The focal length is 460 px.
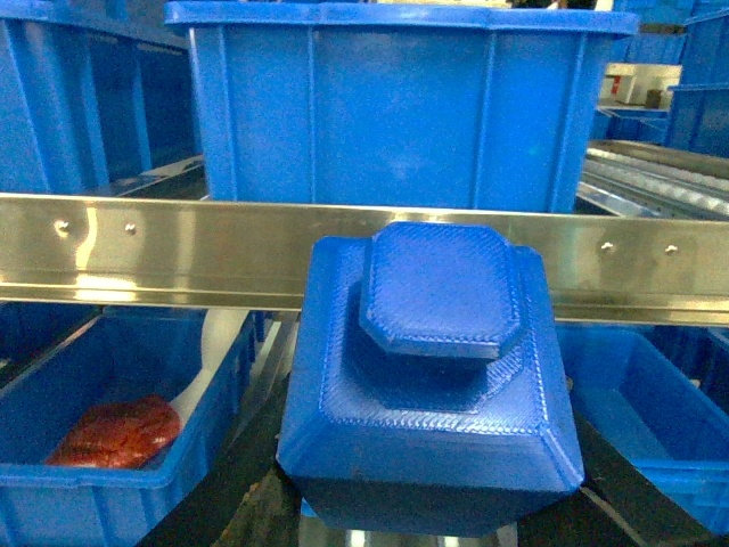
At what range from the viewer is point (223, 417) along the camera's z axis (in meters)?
0.868

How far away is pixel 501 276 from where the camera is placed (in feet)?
0.227

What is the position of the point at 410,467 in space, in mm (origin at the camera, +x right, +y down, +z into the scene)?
(5, 26, 64)

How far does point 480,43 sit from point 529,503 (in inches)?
13.45

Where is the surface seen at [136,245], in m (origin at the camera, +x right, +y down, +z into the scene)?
(-0.198, -0.033, 0.381)

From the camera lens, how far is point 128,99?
0.493 m

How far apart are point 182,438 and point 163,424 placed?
256mm

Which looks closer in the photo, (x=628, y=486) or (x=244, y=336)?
(x=628, y=486)

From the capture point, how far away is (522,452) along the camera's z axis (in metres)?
0.062

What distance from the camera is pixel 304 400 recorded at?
6.4 centimetres

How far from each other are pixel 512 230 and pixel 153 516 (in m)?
0.590

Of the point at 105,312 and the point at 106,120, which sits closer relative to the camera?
the point at 106,120

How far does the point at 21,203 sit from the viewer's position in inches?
14.15

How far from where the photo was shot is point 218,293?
1.318ft

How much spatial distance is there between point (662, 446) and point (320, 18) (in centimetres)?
99.2

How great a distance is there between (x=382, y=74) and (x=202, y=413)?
0.597 m

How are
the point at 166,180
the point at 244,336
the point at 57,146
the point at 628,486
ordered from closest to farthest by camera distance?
1. the point at 628,486
2. the point at 57,146
3. the point at 166,180
4. the point at 244,336

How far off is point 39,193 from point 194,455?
1.565 feet

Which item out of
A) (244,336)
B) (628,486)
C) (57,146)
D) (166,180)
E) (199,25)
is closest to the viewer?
(628,486)

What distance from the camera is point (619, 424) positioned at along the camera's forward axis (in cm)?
98.2

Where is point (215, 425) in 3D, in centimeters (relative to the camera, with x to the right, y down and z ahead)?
(-28.2, 25.0, 81.6)

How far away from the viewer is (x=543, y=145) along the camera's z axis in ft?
1.204

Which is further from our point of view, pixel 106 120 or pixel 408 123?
pixel 106 120
